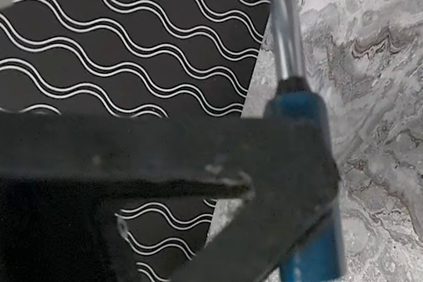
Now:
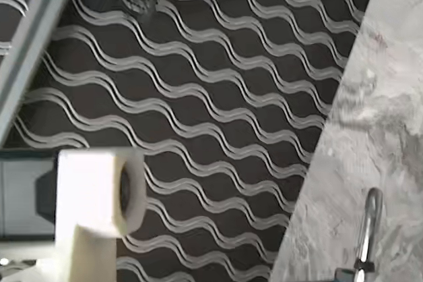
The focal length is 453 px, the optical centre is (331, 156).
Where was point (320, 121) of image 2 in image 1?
[254, 51]
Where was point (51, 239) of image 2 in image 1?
moved
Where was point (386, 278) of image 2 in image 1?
hidden
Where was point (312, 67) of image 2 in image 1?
out of view
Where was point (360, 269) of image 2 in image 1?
moved
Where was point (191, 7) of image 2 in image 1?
out of view
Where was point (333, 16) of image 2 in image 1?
out of view
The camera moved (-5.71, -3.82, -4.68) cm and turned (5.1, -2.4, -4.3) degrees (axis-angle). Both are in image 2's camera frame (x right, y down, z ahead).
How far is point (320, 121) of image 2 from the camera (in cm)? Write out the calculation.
Match in image 1: (254, 51)
Lens distortion: small, but non-square pixels can throw off triangulation
Depth ≈ 75.8 cm
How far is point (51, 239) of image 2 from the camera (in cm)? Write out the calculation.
Match in image 1: it moved, so can't triangulate
Depth ≈ 15.7 cm
